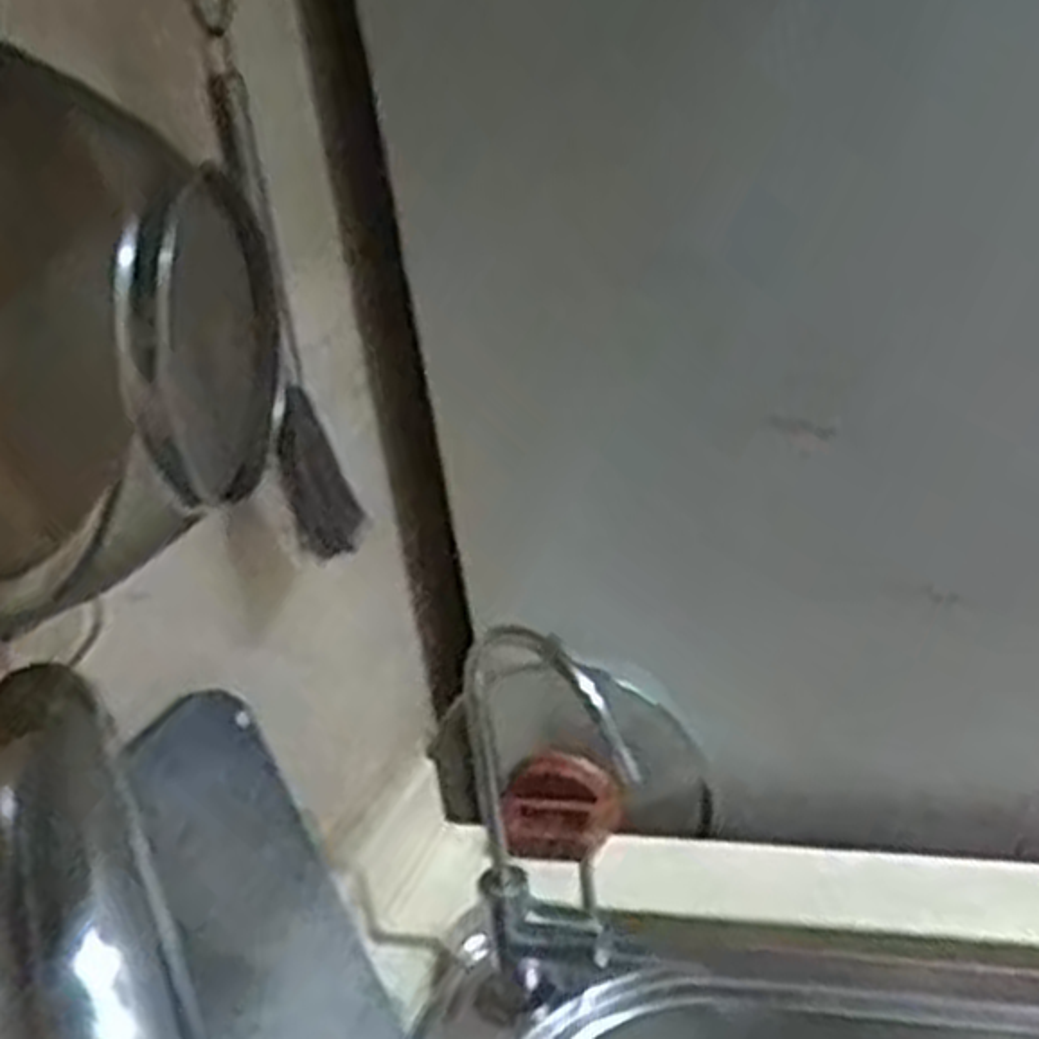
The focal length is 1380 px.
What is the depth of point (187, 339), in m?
0.45
